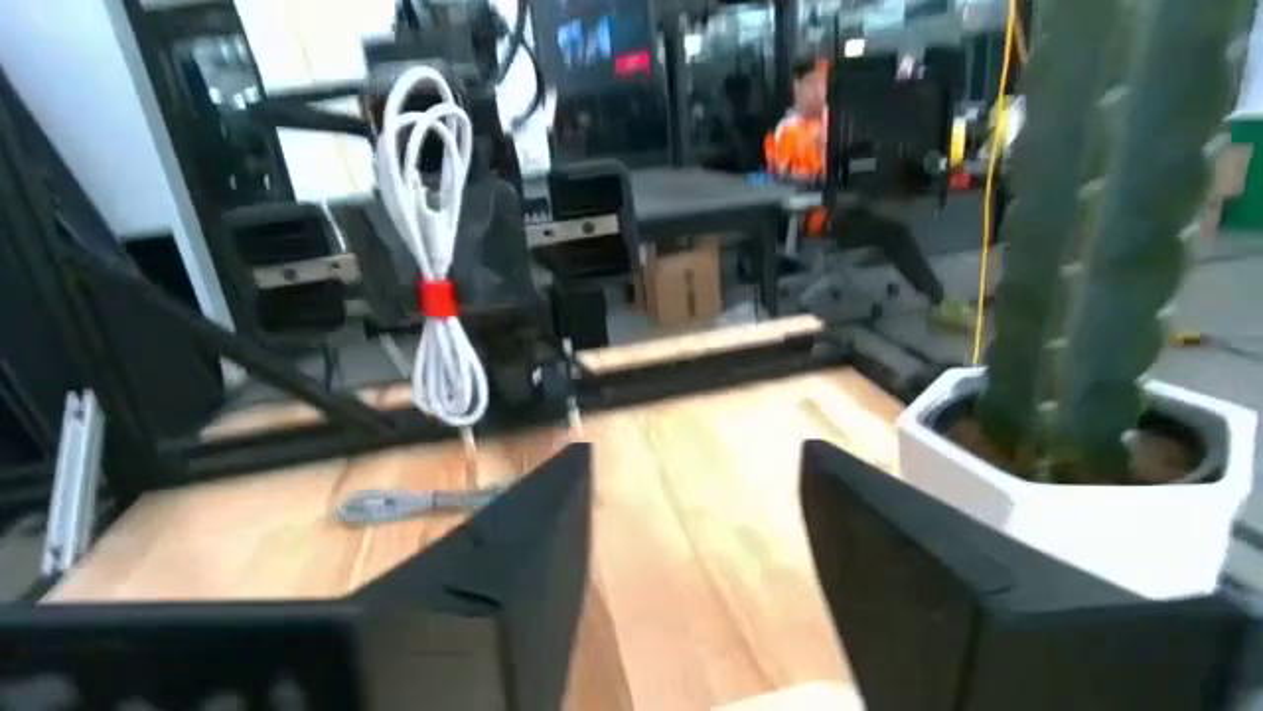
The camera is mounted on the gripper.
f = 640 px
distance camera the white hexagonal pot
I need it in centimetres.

24.9

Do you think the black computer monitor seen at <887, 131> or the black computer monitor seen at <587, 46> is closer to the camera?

black computer monitor seen at <587, 46>

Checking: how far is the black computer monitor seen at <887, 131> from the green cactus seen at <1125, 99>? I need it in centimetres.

226.6

